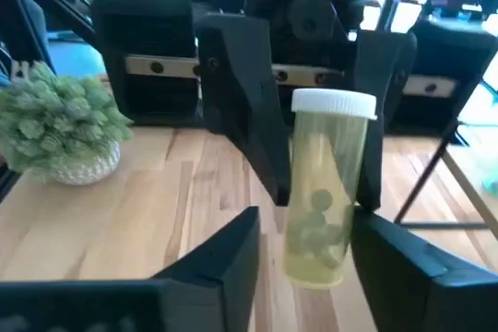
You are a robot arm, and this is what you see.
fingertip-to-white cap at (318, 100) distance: 0.043 metres.
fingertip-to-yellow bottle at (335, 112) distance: 0.041 metres.
